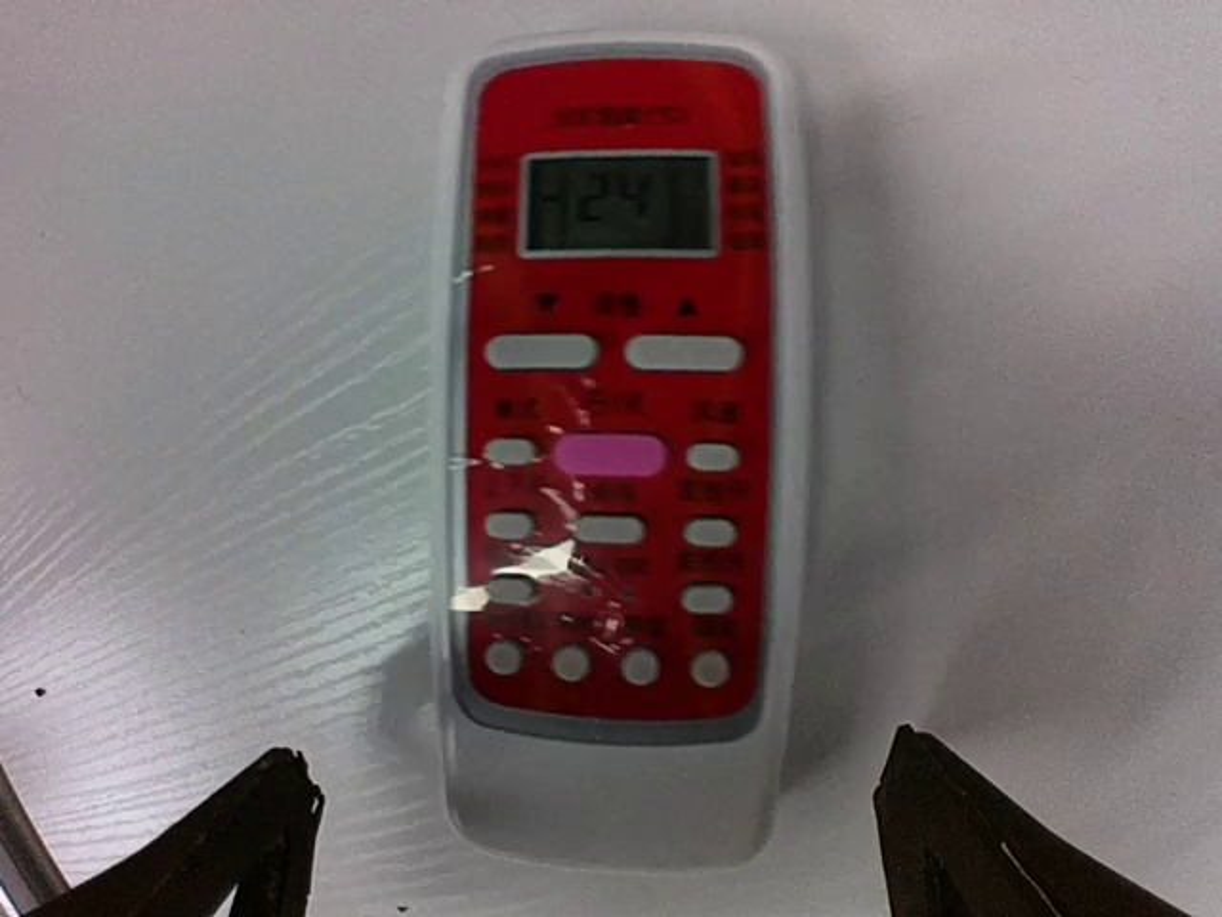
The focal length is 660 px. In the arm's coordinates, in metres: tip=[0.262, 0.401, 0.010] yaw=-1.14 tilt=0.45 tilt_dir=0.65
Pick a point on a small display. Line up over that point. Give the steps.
Small display: at (600, 205)
Going straight down, the gripper lands at: (593, 794)
Error right in the picture ≈ 0.003 m
Error up in the picture ≈ 0.088 m
Picture right, in the arm's axes = (cos(yaw), sin(yaw)) = (cos(-1.14), sin(-1.14)) = (0.418, -0.909)
Picture up, in the arm's axes = (-sin(yaw), cos(yaw)) = (0.909, 0.418)
Move = error right × picture right + error up × picture up = 0.003 × (0.418, -0.909) + 0.088 × (0.909, 0.418) = (0.081, 0.034) m
Target = tip + move = (0.262, 0.401) + (0.081, 0.034) = (0.343, 0.435) m
Length of the move = √(0.081² + 0.034²) = 0.088 m
Lined up already (within 0.02 m)? 0.088 ≥ 0.02, so no
